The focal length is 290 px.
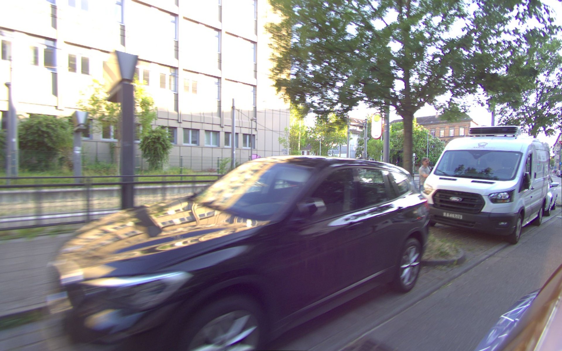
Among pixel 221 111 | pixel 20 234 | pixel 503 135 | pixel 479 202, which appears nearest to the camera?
pixel 20 234

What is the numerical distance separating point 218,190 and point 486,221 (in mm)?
5671

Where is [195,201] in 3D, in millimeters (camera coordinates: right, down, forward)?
(-859, 299, 3042)

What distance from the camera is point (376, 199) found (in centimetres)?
365

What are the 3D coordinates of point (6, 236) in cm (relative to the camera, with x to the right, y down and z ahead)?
(-445, 102, 477)

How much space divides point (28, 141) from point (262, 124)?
67.7 feet

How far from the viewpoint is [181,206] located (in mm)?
3170

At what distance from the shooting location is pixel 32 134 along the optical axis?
1777 cm

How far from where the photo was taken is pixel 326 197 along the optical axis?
10.7 ft

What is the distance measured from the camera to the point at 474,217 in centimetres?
609

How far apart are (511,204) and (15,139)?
942 inches

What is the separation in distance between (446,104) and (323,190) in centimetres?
458

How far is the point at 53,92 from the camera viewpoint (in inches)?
824

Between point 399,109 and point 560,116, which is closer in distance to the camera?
point 399,109

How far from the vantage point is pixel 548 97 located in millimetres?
12358

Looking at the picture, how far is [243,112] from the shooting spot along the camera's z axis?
31299mm

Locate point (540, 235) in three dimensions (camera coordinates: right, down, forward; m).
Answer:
(6.22, 1.45, 6.87)

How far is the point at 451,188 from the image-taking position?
21.5 feet

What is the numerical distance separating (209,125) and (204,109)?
1488mm

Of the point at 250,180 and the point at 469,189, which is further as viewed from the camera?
the point at 469,189

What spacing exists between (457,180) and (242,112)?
2661 centimetres

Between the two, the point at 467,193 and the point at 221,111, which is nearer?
the point at 467,193

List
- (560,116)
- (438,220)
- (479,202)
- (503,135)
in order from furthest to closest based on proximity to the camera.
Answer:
(560,116) → (503,135) → (438,220) → (479,202)
